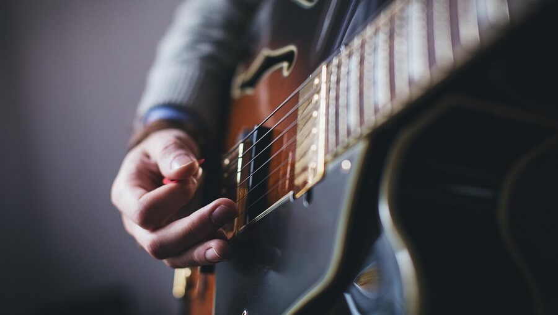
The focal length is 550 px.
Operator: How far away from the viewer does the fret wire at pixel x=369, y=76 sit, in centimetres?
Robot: 29.1
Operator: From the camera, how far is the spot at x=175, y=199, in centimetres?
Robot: 39.3
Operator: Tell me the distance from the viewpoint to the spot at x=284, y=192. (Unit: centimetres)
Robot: 35.9
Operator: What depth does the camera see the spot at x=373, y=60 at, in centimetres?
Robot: 29.1
